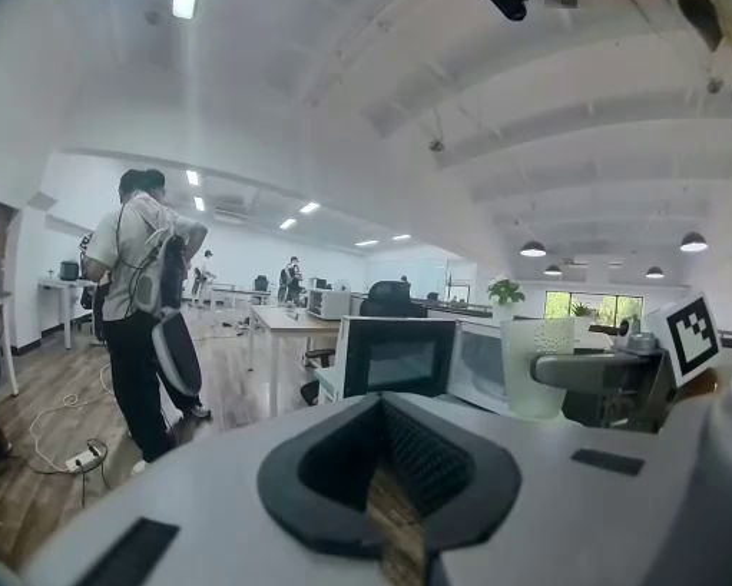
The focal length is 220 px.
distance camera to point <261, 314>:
1.80 m
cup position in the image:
<522, 388>
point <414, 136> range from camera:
2.90 m
